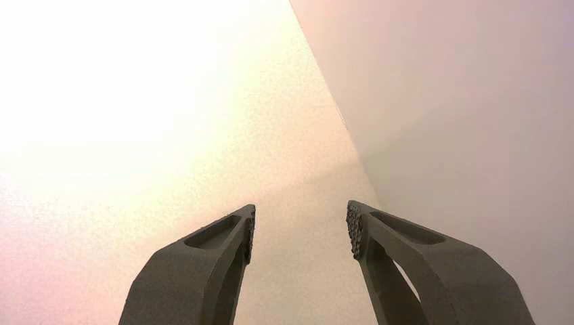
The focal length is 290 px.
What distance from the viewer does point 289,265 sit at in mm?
334

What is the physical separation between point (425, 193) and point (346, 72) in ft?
0.65

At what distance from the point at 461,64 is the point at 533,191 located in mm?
197

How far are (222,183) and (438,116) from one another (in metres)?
0.31

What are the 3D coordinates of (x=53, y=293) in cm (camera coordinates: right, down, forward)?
(-25.2, 14.2, 31.3)

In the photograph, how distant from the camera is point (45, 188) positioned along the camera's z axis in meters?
0.34

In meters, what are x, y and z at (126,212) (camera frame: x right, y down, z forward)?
(-0.185, 0.057, 0.340)

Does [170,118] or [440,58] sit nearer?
[170,118]

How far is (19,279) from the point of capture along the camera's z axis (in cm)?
31.5

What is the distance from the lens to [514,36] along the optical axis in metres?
0.42

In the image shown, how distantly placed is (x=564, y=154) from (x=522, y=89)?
10.5 centimetres

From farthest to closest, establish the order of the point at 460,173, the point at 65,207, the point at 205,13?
the point at 205,13 → the point at 460,173 → the point at 65,207

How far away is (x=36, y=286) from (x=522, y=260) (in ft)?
1.86

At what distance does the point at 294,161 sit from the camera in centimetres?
36.8

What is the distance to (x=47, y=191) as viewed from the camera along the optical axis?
0.34 m

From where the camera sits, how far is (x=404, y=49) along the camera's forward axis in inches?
16.62

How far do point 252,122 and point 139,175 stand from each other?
0.15 meters

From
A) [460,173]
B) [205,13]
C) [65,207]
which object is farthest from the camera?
[205,13]

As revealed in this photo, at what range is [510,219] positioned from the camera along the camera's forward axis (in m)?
0.36

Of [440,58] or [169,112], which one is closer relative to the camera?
[169,112]

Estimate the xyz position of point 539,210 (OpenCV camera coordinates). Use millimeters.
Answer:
(332, 61, 369)

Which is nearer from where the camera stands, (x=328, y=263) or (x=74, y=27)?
(x=328, y=263)

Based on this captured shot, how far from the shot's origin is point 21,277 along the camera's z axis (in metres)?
0.32
